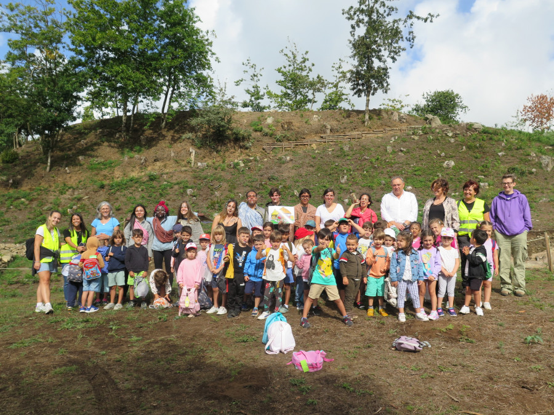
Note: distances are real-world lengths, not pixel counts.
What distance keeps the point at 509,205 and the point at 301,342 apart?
189 inches

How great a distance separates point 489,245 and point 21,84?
952 inches

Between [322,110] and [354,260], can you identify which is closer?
[354,260]

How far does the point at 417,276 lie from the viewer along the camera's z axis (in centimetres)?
566

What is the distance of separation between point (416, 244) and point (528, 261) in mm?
6471

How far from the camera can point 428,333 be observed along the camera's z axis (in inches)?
199

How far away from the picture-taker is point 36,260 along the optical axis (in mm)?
6266

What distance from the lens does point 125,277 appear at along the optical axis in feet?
22.2

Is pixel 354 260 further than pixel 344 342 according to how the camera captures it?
Yes

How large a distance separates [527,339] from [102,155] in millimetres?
25241

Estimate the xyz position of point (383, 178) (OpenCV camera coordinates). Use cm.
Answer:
(613, -167, 1995)

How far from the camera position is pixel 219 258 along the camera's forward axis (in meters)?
6.20

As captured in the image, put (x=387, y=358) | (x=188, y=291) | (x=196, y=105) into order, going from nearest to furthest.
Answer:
(x=387, y=358) → (x=188, y=291) → (x=196, y=105)

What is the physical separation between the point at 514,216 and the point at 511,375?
3.68 metres

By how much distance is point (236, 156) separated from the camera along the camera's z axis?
24.5 metres

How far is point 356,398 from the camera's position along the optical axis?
3.45m

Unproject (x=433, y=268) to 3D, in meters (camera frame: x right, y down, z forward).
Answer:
(2.60, 1.01, 5.75)

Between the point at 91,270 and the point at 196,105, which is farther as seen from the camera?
the point at 196,105

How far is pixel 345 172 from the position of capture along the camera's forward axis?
68.6ft

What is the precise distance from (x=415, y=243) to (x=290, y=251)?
7.08 feet

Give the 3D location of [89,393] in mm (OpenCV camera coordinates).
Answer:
(-1953, 1944, 3604)

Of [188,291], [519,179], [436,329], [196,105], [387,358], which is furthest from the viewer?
[196,105]

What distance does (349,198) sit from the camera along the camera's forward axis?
18.3 metres
